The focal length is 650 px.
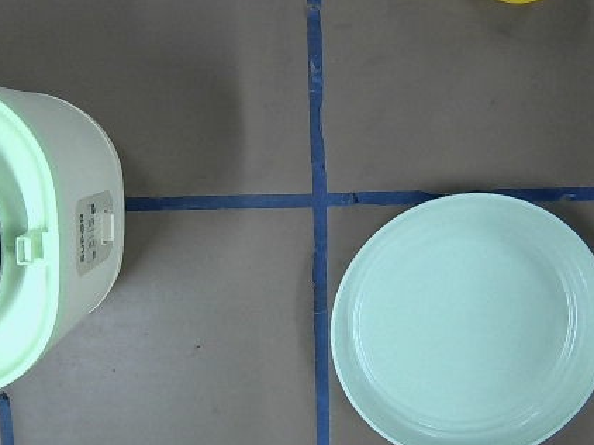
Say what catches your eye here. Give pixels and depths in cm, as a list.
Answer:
- small label [97, 234]: 38.6 cm

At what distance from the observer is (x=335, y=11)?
17.79 inches

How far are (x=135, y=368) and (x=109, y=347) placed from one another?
26 mm

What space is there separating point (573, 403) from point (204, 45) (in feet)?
1.213

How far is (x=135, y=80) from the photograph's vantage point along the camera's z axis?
0.465m

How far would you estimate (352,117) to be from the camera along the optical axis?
0.462m

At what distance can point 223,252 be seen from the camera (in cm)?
48.0

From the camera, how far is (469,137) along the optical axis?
46.1cm

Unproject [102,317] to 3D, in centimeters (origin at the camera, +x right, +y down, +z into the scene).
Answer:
(-14.6, 7.1, 49.1)

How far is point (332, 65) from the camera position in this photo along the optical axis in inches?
18.00

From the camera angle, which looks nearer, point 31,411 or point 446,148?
point 446,148

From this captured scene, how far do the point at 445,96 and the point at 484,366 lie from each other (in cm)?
20.0

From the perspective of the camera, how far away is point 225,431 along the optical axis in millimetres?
501

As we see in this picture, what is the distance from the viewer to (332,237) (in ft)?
1.561

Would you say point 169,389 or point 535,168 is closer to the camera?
point 535,168

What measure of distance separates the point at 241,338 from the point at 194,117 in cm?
16.6

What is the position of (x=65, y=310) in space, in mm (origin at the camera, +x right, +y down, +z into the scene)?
(-121, 46, 344)
